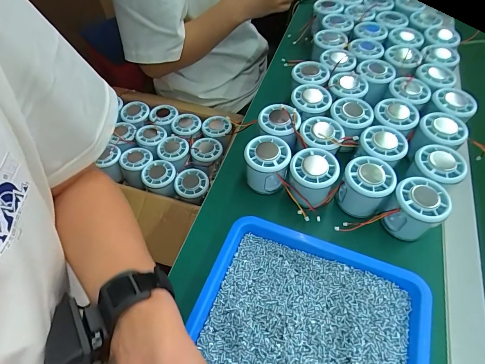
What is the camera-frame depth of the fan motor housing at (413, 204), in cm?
35.0
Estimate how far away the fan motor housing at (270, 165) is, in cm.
38.7
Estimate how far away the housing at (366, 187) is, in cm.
36.7
